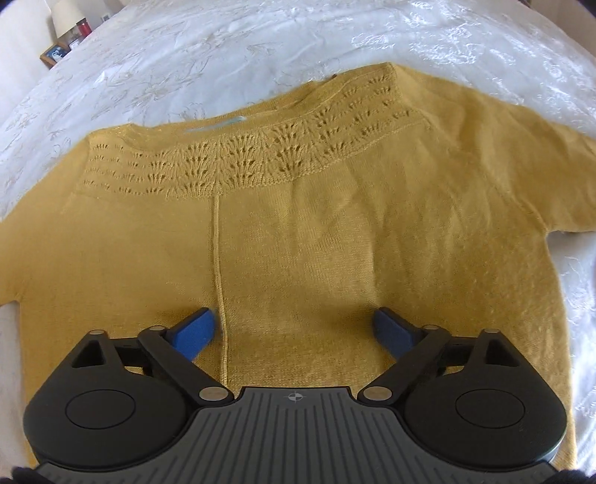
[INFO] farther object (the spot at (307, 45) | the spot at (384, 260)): the spot at (307, 45)
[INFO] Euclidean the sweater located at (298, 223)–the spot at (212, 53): 28.5cm
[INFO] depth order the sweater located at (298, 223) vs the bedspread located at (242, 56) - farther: the bedspread
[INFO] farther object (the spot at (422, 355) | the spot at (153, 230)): the spot at (153, 230)
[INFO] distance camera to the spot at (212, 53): 27.2cm
